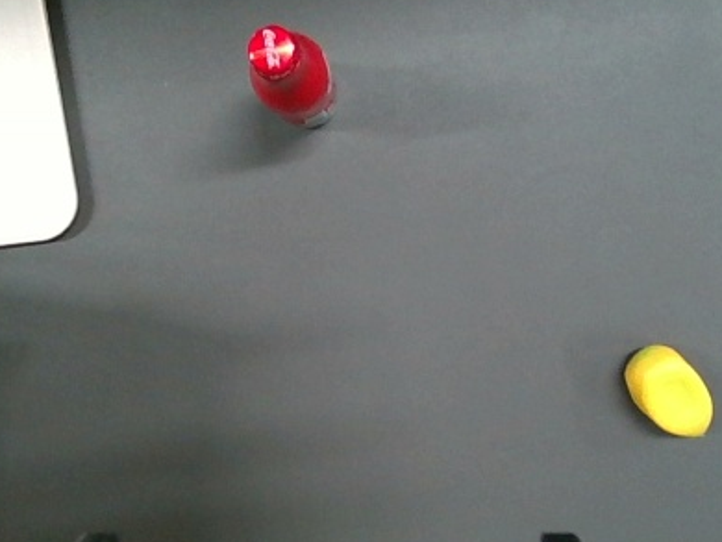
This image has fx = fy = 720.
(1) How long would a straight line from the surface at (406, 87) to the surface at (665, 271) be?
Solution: 0.267 m
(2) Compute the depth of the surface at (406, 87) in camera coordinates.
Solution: 0.592 m
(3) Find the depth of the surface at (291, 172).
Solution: 0.598 m
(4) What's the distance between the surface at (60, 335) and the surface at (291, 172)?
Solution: 0.243 m
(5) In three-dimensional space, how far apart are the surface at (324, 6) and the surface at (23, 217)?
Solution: 0.306 m
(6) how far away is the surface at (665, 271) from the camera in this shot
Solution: 0.601 m
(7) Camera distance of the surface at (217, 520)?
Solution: 0.623 m
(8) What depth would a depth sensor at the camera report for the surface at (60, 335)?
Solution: 0.611 m
